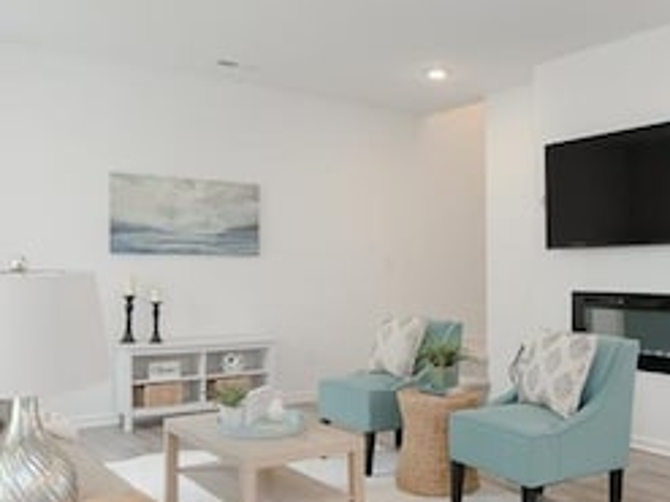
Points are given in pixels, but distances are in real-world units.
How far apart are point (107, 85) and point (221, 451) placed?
3.64 metres

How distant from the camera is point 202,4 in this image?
15.2 ft

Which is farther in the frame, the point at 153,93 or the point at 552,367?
the point at 153,93

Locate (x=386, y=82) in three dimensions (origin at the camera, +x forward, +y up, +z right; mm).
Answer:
(6343, 1390, 453)

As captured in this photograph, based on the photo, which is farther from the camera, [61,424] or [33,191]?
[33,191]

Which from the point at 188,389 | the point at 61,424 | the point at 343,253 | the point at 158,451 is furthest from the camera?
the point at 343,253

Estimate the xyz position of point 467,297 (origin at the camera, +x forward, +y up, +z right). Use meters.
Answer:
(7.89, -0.47, 1.40)

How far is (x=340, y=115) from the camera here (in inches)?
280

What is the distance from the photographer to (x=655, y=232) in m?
4.64

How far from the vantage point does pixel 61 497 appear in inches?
71.1

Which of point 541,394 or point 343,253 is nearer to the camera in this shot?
point 541,394

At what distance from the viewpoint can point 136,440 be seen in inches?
210

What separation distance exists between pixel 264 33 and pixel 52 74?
5.44 ft

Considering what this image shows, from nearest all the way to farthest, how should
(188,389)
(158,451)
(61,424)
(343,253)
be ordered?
(61,424) < (158,451) < (188,389) < (343,253)

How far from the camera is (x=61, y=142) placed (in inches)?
229

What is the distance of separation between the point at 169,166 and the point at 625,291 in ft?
11.7

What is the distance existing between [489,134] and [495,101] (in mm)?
280

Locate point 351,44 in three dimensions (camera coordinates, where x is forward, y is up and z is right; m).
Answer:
(5.31, 1.42, 0.14)

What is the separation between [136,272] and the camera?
6.12 m

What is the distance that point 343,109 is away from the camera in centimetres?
712

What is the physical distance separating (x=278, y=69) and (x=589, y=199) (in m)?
2.59

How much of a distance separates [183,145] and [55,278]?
4.64 meters

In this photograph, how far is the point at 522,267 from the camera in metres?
6.04
